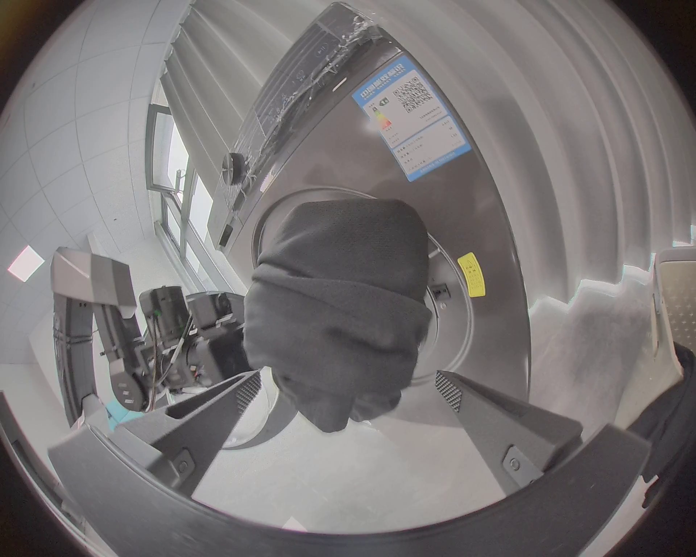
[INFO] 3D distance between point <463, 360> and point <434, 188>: 257 mm
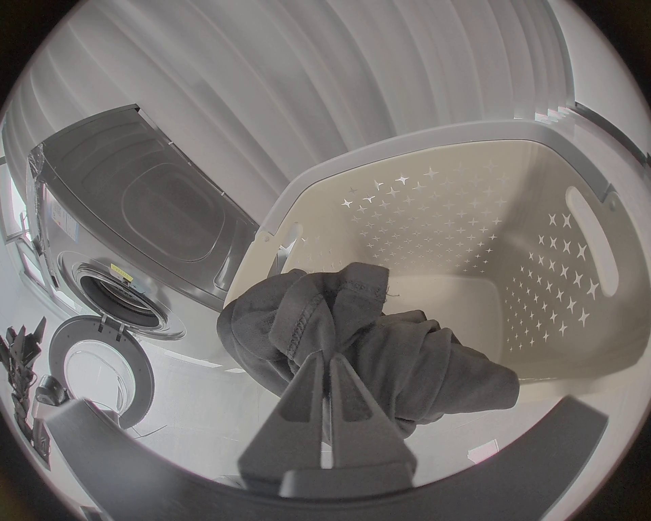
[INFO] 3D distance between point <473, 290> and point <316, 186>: 405 mm
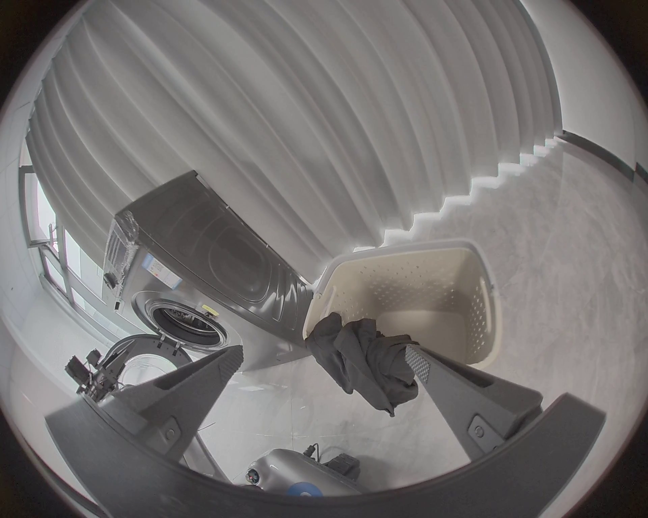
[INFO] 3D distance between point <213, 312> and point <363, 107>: 840 mm
